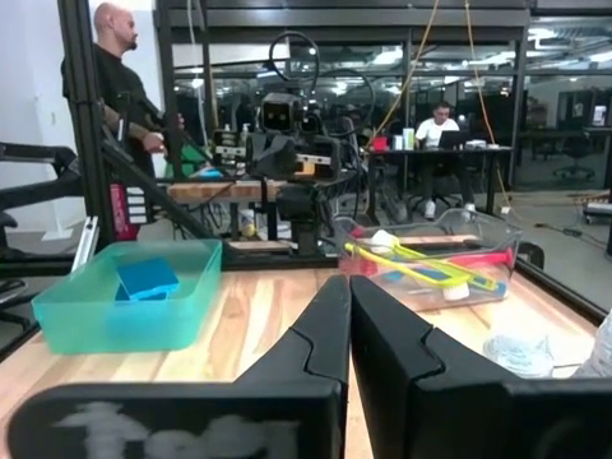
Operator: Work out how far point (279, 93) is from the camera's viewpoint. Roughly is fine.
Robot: About 0.6 metres
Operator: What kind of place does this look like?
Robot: A robotics lab or workshop
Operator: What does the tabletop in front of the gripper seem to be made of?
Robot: Light-coloured wood
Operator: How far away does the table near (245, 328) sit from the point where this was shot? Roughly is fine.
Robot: About 0.5 metres
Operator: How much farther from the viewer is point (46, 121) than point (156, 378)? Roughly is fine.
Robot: About 3.2 metres
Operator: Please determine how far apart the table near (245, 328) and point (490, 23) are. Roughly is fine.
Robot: About 4.8 metres
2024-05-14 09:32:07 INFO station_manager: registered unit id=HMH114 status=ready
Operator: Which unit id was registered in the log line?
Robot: HMH114
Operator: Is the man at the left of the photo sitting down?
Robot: No, he is standing.
